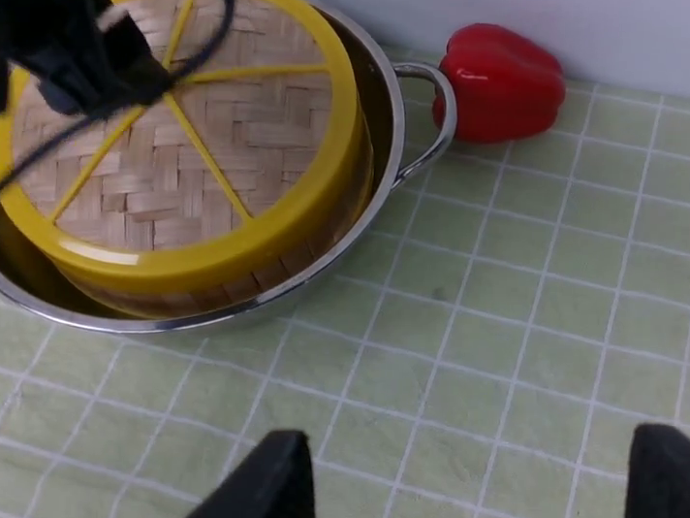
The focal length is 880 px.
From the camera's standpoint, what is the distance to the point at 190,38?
1.809 ft

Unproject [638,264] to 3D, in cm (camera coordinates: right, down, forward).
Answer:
(18.9, 0.3, 55.2)

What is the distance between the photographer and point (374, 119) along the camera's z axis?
1.861 ft

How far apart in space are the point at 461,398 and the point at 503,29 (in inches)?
10.00

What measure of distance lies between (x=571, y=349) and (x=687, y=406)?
7.5cm

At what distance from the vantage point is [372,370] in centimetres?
53.7

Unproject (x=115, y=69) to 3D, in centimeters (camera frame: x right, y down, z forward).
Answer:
(-10.7, -8.9, 42.8)

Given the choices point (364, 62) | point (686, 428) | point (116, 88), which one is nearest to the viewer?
point (116, 88)

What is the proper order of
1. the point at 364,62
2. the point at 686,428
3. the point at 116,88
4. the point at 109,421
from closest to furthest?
the point at 116,88, the point at 686,428, the point at 109,421, the point at 364,62

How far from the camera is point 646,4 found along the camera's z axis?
1.857ft

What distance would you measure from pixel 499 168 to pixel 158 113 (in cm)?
23.1

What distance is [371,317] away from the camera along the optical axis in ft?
1.825

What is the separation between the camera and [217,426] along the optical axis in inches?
20.81

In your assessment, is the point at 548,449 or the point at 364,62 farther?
the point at 364,62

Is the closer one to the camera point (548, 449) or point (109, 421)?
point (548, 449)

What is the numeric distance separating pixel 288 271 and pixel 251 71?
0.121 meters

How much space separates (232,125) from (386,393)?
0.595 ft

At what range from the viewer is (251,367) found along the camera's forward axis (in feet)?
1.795

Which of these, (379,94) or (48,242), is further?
(379,94)

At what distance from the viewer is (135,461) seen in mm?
523

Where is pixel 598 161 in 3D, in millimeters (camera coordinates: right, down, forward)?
(176, -68, 600)

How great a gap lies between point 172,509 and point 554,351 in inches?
9.40

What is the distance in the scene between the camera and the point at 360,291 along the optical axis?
56.7 centimetres
